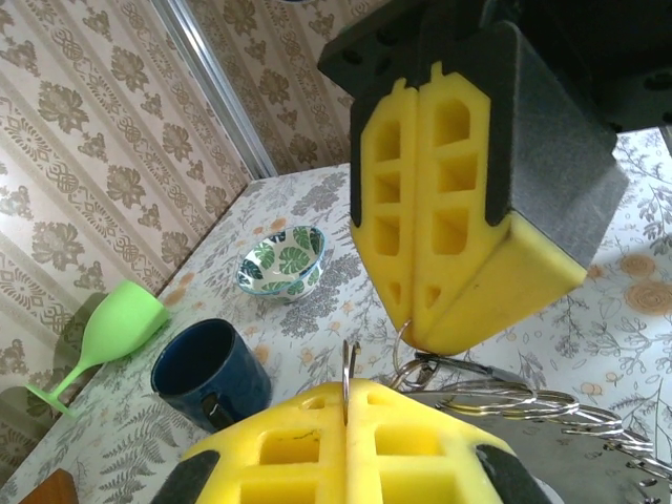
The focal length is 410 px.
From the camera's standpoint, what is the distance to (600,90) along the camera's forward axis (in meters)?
0.11

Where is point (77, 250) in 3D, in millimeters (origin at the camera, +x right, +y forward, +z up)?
(-372, 575, 3)

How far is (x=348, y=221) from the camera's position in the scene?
62.2cm

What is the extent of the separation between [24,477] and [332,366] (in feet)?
1.26

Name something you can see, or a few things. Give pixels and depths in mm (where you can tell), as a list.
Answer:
- patterned bowl (280, 264): 563 mm
- blue mug (204, 373)

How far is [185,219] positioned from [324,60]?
0.67 m

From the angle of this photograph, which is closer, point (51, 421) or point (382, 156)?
point (382, 156)

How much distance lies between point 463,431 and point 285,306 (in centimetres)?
46.8

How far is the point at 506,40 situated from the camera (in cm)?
7.9

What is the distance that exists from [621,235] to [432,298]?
41.0 cm

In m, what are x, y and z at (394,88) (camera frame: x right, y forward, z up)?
(0.014, 0.104, 0.042)

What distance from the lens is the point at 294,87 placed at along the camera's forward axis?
768 mm

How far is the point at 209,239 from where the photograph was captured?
0.75 meters

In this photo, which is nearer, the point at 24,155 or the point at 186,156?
the point at 24,155

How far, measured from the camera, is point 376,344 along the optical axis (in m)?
0.42

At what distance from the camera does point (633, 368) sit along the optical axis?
0.31m

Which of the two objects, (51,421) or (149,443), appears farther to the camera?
(51,421)

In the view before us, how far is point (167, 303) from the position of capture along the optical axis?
636mm
